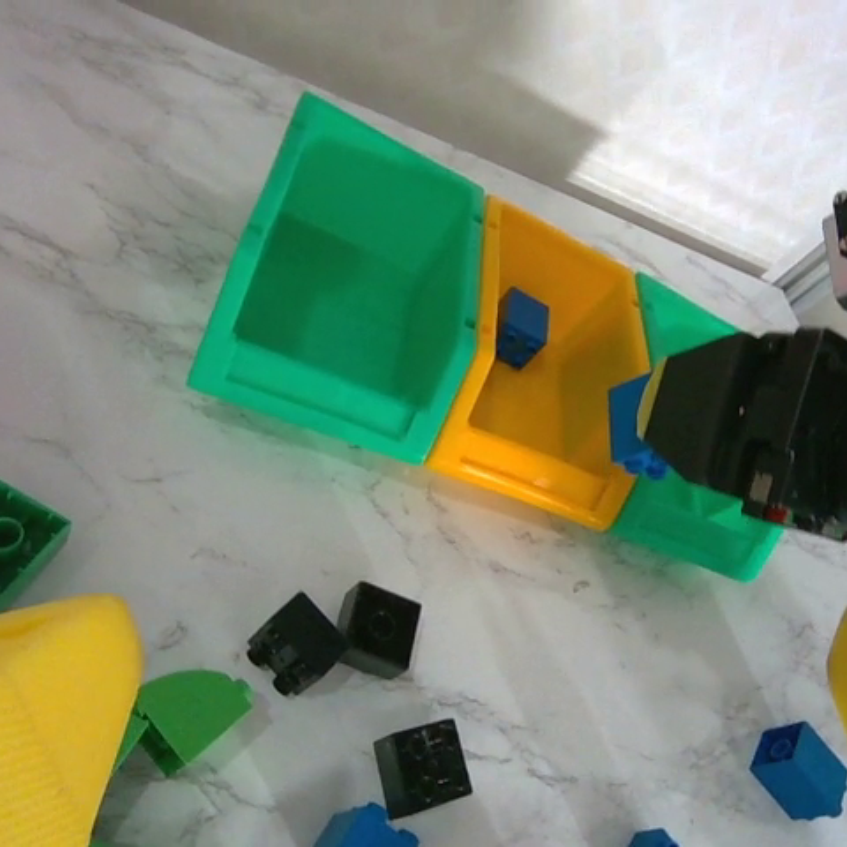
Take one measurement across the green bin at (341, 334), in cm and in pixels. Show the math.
Physical size ≈ 11.8 cm
Edges: (242, 237), (475, 330)
Apparent size = √((475 − 242)² + (330 − 237)²) = 251 px
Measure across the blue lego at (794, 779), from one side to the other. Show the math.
Physical size ≈ 4.1 cm
Edges: (775, 797), (828, 750)
Apparent size = √((828 − 775)² + (797 − 750)²) = 71 px
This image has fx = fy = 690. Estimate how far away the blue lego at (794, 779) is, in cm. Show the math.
Distance = focal length × physical size ÷ apparent size = 690 × 4.1 ÷ 71 = 39.8 cm
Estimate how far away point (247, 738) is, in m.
0.273
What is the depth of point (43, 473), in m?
0.284
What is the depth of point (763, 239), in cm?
79.5
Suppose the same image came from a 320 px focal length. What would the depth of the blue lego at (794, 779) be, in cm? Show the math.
Distance = focal length × physical size ÷ apparent size = 320 × 4.1 ÷ 71 = 18.5 cm
